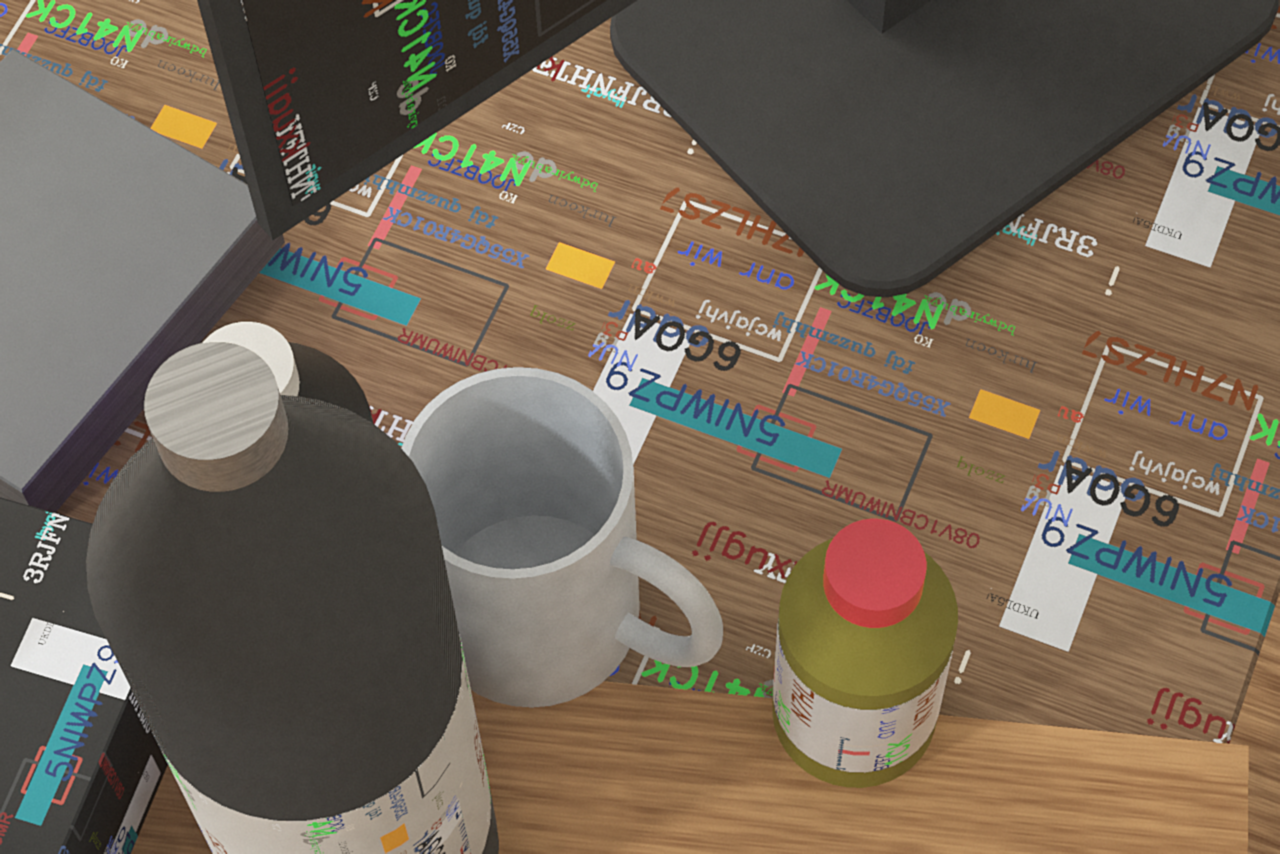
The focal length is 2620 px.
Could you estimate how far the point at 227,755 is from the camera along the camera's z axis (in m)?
0.663

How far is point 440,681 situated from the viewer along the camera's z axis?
27.16 inches

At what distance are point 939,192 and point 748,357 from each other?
9.6cm

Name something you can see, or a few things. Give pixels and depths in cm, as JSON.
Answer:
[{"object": "mug", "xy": [535, 505], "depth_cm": 90.5}, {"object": "box", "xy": [100, 272], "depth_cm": 93.1}]

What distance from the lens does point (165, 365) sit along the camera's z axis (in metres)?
0.590

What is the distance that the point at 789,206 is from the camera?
963mm

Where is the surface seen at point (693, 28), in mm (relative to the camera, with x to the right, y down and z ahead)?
(20, -152, 1002)

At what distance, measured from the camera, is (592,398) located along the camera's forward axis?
0.819 metres

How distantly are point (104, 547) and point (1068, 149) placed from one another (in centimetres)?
46.0

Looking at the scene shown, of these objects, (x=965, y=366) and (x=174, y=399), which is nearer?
(x=174, y=399)

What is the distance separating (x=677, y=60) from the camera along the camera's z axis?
3.264 feet

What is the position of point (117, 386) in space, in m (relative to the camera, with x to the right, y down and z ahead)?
(-0.182, -0.014, 0.913)

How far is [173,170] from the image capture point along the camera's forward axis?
0.951m

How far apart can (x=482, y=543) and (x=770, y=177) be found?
0.586 ft

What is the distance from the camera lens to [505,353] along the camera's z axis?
94.8 cm

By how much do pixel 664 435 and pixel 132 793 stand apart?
8.83 inches

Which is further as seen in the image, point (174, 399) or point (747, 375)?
point (747, 375)

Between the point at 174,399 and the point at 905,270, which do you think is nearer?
the point at 174,399
